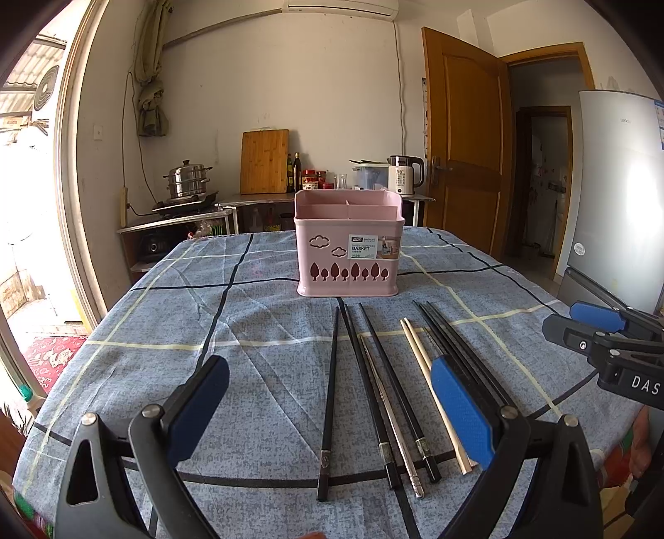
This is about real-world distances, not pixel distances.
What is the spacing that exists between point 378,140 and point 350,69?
57.8 cm

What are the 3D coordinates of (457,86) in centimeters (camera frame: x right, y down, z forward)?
(82.2, -126.4, 109.7)

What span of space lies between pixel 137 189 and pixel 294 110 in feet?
3.713

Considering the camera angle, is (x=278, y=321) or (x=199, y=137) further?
(x=199, y=137)

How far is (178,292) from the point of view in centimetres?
35.8

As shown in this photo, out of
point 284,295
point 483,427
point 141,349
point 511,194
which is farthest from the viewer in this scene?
point 511,194

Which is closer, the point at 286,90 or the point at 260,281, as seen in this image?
the point at 260,281

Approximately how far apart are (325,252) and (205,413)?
274 mm

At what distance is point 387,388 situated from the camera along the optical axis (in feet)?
0.670

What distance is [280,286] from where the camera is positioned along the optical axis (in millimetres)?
377

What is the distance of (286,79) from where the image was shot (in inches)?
50.22

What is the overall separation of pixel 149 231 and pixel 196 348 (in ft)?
4.590

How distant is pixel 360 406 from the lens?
18.9 cm

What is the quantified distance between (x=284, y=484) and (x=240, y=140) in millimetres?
1773

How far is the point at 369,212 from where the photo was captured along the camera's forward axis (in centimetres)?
35.2

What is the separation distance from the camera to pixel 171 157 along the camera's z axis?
1.351 meters

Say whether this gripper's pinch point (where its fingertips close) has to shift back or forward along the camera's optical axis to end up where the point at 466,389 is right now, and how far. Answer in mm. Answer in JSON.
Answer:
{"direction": "back", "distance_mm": 55}

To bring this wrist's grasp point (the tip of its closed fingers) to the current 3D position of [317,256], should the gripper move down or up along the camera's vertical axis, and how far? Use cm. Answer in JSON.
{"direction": "up", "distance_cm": 7.2}

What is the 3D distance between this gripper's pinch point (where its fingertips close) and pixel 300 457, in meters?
0.087

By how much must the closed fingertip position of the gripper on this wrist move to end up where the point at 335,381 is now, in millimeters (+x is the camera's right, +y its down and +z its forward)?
(7, 50, 83)

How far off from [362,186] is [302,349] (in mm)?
1469

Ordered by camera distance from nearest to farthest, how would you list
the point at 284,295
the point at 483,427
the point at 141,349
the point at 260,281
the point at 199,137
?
the point at 483,427 < the point at 141,349 < the point at 284,295 < the point at 260,281 < the point at 199,137

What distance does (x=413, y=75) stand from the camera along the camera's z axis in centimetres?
132.9

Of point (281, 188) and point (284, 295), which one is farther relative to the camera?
point (281, 188)

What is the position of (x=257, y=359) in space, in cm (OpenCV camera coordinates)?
(-6.9, 7.3, 23.5)

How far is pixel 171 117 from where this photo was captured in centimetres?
122.1

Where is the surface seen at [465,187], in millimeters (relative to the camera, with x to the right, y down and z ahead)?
(903, -640, 1412)
